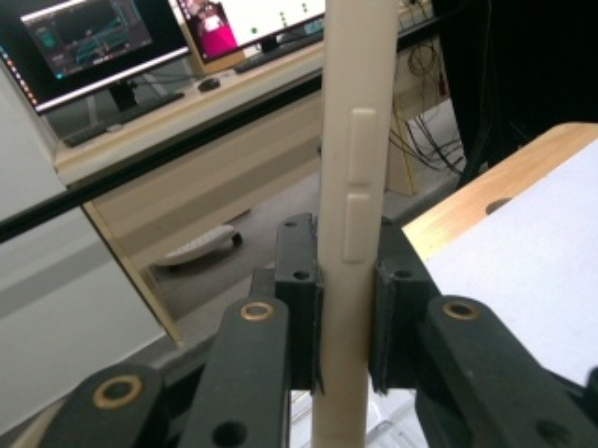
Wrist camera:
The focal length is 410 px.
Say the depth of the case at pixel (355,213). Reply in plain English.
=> I'd estimate 0.3 feet.
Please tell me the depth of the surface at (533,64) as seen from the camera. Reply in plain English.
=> I'd say 4.5 feet.
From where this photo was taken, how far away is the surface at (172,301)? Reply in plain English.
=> Roughly 5.6 feet from the viewpoint.
